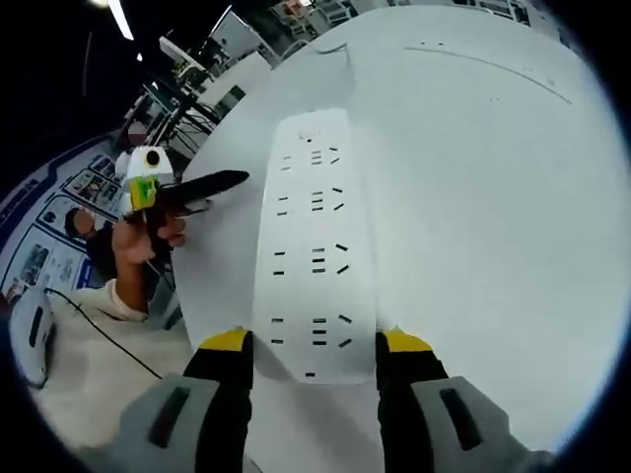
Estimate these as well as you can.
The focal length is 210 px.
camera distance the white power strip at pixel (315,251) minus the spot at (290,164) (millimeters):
-32
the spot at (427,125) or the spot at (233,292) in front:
spot at (427,125)
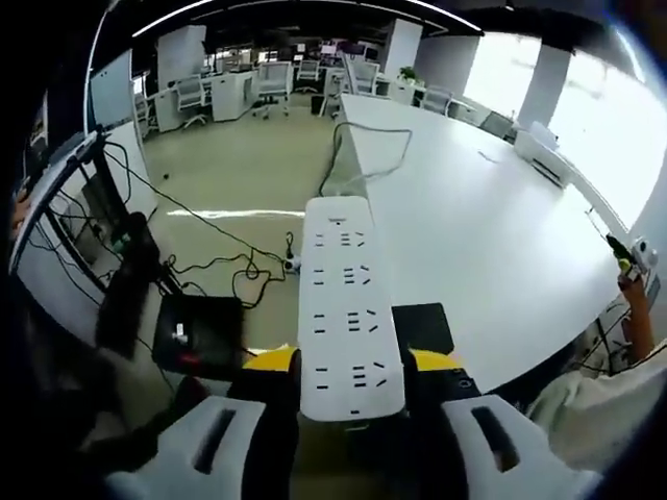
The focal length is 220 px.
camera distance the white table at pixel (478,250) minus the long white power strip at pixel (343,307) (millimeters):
90
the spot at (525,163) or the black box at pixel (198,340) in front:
black box at pixel (198,340)
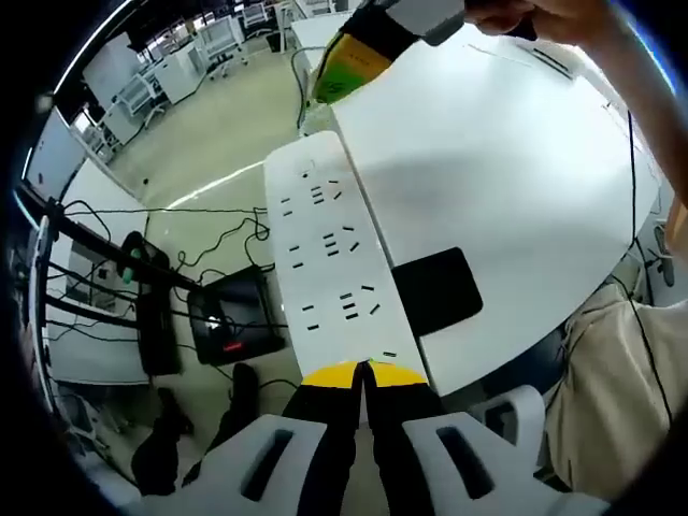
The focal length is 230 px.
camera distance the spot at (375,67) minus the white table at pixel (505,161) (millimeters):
-107
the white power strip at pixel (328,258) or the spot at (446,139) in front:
white power strip at pixel (328,258)
